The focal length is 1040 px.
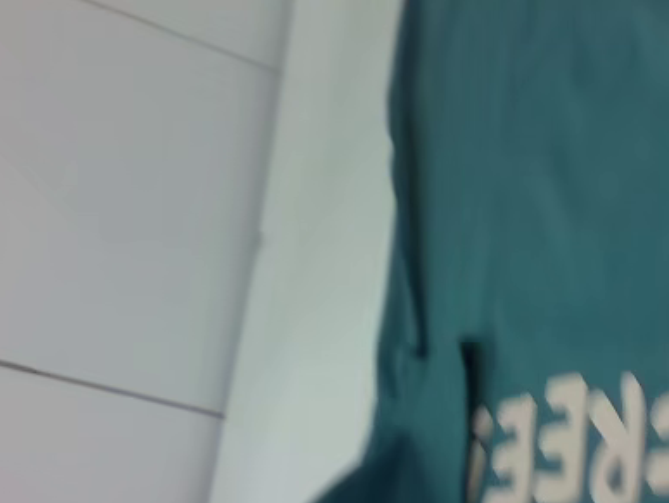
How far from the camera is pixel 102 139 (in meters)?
1.079

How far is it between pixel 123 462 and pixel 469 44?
0.556 meters

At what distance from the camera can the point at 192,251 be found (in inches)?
42.68

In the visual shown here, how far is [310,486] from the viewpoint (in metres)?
0.727

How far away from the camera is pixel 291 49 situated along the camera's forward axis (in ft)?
3.753

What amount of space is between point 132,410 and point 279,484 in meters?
0.267

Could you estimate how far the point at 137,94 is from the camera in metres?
1.107

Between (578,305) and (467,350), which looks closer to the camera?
(578,305)

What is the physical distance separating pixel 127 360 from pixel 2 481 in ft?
0.511

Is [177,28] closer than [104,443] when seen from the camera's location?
No

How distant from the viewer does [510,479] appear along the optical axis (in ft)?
1.522

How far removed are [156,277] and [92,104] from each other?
184 millimetres

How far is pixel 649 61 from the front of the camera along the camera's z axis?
17.38 inches

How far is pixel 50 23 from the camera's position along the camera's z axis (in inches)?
42.90

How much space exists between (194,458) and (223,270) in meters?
0.195

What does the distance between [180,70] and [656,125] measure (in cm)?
77.9

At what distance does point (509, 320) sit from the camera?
50.5cm

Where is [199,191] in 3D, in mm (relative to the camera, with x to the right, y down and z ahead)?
(-138, -62, 1106)

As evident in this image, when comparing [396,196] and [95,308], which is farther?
[95,308]

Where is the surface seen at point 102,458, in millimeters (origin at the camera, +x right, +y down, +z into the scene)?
(-216, 195, 996)

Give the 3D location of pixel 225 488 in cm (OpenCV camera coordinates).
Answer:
(-9.9, 21.5, 95.1)

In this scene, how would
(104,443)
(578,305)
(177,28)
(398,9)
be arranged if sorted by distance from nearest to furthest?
(578,305) → (398,9) → (104,443) → (177,28)

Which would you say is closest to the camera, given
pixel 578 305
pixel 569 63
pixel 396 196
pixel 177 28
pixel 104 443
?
pixel 578 305
